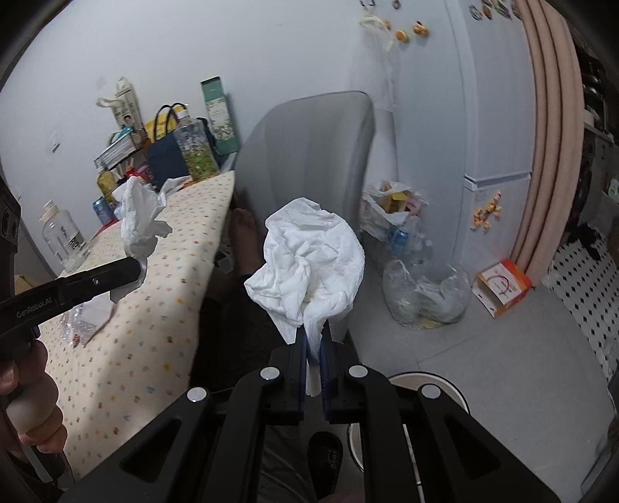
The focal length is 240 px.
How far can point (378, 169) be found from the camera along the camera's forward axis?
3.603 ft

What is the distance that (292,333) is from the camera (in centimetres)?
11.7

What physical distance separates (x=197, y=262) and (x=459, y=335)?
0.990 metres

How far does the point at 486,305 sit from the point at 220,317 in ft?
3.592

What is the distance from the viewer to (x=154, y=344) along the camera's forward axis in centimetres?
19.9

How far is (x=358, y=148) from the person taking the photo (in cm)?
31.8

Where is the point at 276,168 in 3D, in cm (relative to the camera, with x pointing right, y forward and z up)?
(-8.6, 58.0, 25.2)

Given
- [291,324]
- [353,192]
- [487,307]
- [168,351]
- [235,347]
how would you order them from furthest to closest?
[487,307], [235,347], [353,192], [168,351], [291,324]

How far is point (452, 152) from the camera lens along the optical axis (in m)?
0.650

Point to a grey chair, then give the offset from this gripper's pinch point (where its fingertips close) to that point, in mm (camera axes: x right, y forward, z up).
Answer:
(309, 154), offset (-1, 360, 281)

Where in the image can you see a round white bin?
(444, 387)

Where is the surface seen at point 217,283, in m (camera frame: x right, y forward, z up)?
(-0.249, 0.608, -0.049)

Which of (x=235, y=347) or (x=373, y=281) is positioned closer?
(x=235, y=347)

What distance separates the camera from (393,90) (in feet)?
2.391

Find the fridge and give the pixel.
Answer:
(491, 116)

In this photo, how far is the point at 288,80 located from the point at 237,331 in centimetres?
97.9

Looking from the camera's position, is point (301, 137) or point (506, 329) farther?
point (506, 329)

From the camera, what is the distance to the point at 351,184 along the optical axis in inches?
12.70

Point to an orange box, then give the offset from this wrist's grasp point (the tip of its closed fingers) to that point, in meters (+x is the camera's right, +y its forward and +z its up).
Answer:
(503, 286), offset (0.874, 0.680, -0.059)

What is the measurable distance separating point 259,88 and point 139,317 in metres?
0.985

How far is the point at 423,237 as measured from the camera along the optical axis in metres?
0.997
